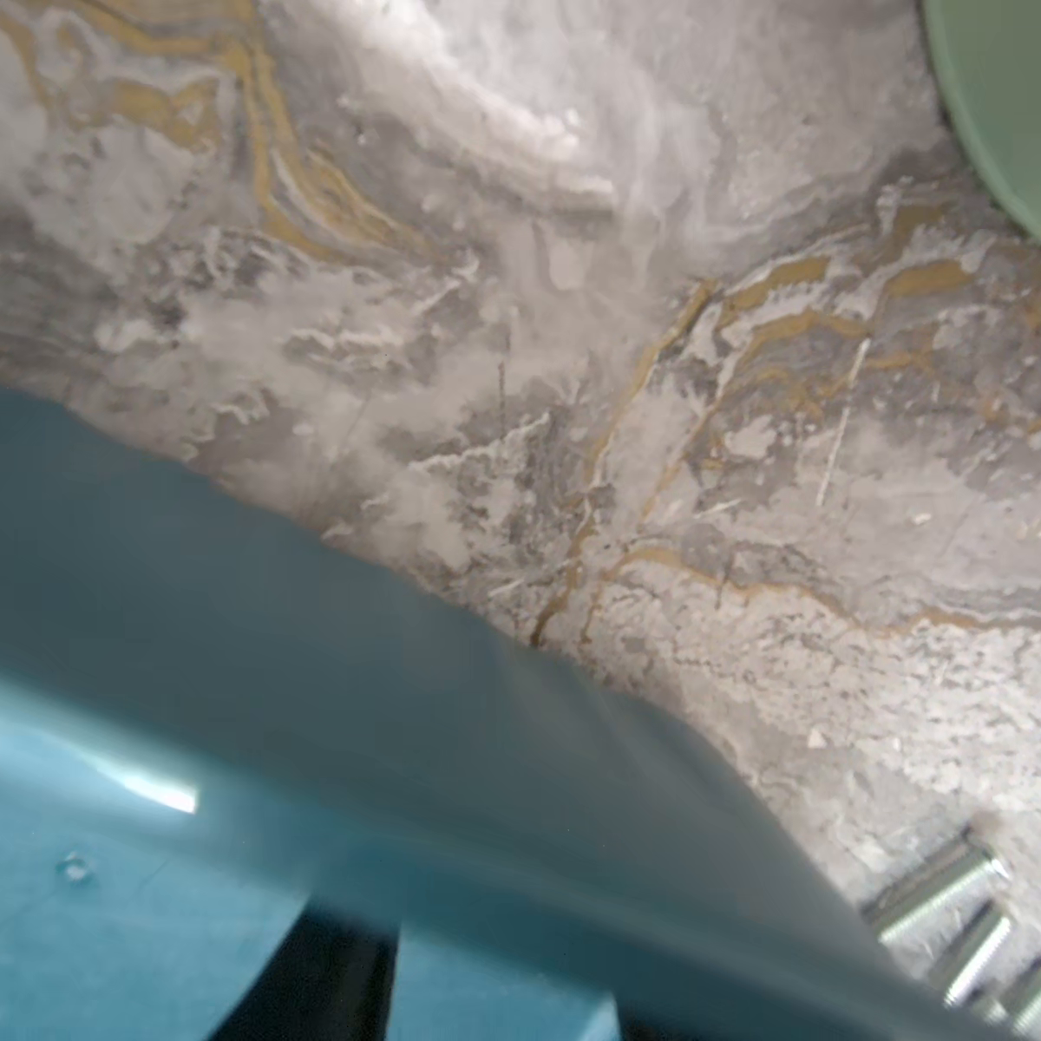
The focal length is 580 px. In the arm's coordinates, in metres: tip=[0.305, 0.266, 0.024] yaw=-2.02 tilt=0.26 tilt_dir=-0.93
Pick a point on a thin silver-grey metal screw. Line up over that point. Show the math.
Thin silver-grey metal screw: pixel (960, 966)
Spot straight below the gripper: (504, 789)
Error right in the image ~ 0.107 m
Error up in the image ~ -0.053 m
Image right, in the arm's axes = (cos(yaw), sin(yaw)) = (cos(-2.02), sin(-2.02)) = (-0.434, -0.901)
Image up, in the arm's axes = (-sin(yaw), cos(yaw)) = (0.901, -0.434)
Move = error right * image right + error up * image up = 0.107 * (-0.434, -0.901) + (-0.053) * (0.901, -0.434) = (-0.094, -0.073) m
Target = tip + move = (0.305, 0.266) + (-0.094, -0.073) = (0.211, 0.193) m
Distance to move = sqrt((-0.094)**2 + (-0.073)**2) = 0.119 m
Lined up already (within 0.02 m)? 0.119 >= 0.02, so no
